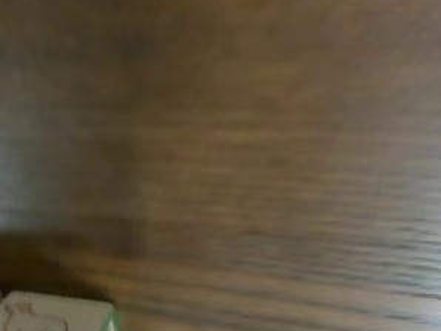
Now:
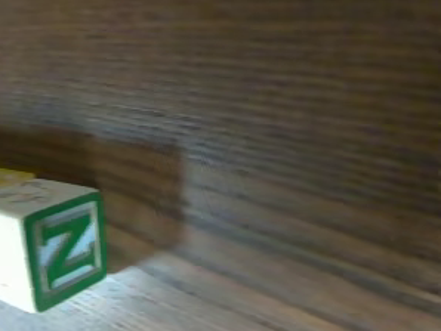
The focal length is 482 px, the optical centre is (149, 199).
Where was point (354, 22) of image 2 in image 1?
[324, 135]
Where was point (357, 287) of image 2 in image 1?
out of view
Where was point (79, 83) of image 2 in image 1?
[0, 193]
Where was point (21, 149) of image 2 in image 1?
out of view
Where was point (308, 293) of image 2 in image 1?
out of view
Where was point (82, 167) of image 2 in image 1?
[19, 277]
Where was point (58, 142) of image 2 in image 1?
out of view
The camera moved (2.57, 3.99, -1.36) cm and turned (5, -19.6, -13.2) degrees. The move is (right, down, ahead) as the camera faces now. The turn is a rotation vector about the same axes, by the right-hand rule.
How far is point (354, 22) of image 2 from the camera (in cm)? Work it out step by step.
Match in image 1: (324, 135)
Lens distortion: small
With the camera's turn undone = (324, 135) rotated by (-5, 19.6, 13.2) degrees = (552, 240)
Shift in y = 240 − 22 = 218 px
Pixels from centre = 240 − 199 = 41 px
Depth = (focal length × move down − pixels from centre × move ahead) / shift = (482 × 3.99 − 41 × (-1.36)) / 218 = (1923.18 − (-55.76)) / 218 = 1978.94 / 218 = 9.1 cm
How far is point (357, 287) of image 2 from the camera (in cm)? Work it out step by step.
Match in image 1: out of view, so can't triangulate
Depth ≈ 10.3 cm
